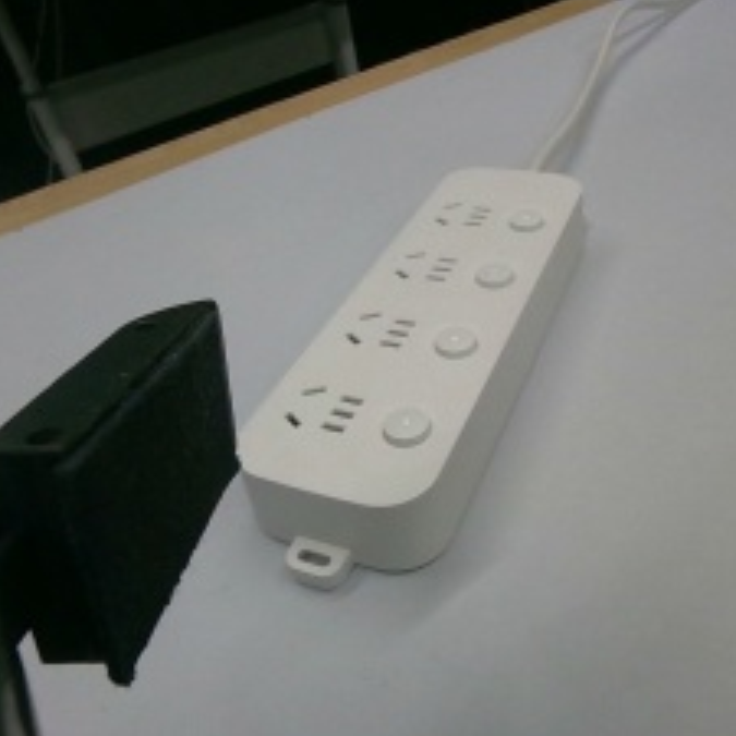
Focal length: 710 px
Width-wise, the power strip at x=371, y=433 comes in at 7.4 centimeters.
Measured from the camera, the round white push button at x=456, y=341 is 24.8 centimeters away.
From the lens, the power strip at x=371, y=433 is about 22.0 centimeters away.
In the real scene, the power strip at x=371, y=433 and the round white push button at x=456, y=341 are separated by 4.8 centimeters, point to point.
